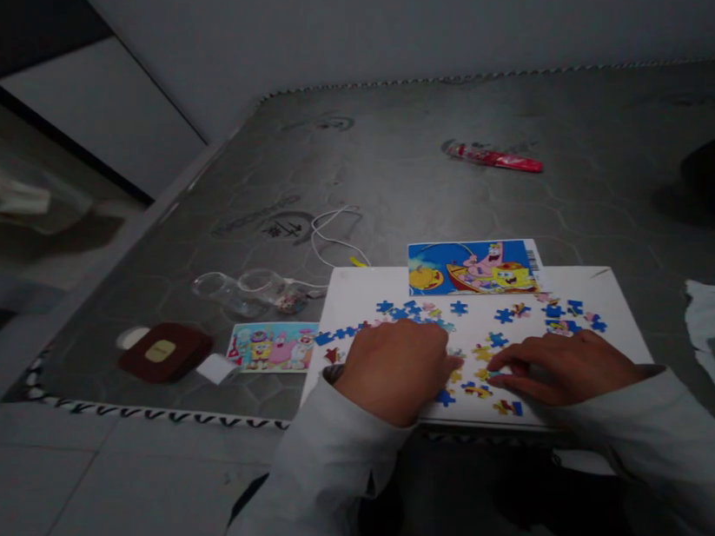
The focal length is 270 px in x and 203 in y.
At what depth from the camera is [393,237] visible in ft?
1.831

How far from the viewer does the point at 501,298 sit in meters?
0.291

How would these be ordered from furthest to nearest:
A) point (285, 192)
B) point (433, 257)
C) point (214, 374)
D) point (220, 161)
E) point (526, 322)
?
1. point (220, 161)
2. point (285, 192)
3. point (214, 374)
4. point (433, 257)
5. point (526, 322)

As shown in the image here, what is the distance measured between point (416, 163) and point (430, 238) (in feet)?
1.090

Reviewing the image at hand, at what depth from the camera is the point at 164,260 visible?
25.49 inches

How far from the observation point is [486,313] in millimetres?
284

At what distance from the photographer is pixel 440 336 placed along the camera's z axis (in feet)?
0.701

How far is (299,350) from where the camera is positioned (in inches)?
16.36

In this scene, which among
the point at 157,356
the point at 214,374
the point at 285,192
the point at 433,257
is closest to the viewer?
the point at 433,257

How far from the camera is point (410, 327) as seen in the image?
21.4 cm

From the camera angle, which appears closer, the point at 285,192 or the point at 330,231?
the point at 330,231

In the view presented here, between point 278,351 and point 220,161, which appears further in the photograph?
point 220,161

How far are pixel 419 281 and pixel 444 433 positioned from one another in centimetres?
26.3

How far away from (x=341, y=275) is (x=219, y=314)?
29.1 centimetres

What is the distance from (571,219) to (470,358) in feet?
1.557

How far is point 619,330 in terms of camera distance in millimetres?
242

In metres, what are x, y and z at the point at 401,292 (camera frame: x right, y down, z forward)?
(0.054, 0.040, 0.322)

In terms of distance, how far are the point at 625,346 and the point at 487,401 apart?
15.8cm

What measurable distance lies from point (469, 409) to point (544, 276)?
0.213m

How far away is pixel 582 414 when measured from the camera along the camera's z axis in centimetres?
15.9

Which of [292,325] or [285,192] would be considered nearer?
[292,325]

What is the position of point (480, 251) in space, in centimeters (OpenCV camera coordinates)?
(16.0, -2.9, 33.6)

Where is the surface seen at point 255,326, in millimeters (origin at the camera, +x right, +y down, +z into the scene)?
(-168, 130, 465)
